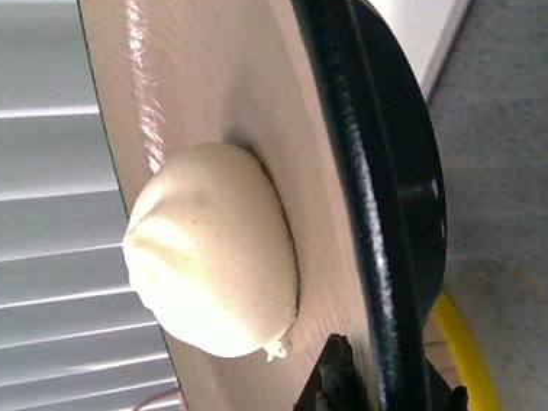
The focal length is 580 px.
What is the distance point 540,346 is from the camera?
0.251 meters

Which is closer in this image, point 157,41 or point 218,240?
point 218,240

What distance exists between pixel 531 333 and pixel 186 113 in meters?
0.182

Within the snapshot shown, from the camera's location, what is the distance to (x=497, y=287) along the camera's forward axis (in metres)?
0.283

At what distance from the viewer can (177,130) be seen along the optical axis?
0.219m

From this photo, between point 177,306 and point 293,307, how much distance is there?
0.097 ft

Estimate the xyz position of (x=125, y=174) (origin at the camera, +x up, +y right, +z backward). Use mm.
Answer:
(14, -65, -260)

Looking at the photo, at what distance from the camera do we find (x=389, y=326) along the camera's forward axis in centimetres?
6.1

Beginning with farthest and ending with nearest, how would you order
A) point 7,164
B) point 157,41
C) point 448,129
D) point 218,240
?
point 7,164
point 448,129
point 157,41
point 218,240

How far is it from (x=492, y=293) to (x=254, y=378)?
15.3 cm

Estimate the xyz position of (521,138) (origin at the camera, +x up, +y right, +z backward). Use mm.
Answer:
(30, 111, -254)

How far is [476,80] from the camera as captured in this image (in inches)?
11.37

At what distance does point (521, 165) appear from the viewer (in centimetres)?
25.6

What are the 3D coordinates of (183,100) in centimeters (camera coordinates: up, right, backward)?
(3.6, -3.1, -20.2)

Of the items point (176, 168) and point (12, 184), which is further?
point (12, 184)

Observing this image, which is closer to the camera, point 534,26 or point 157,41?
point 157,41

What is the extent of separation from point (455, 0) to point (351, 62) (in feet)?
0.855

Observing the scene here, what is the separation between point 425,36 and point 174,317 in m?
0.249

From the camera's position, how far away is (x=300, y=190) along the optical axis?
0.425 ft

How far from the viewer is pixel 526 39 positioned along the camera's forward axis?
0.801 ft

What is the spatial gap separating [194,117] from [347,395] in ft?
0.446

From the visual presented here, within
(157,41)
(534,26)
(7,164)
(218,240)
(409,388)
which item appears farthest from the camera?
(7,164)

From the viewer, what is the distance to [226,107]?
6.58 inches
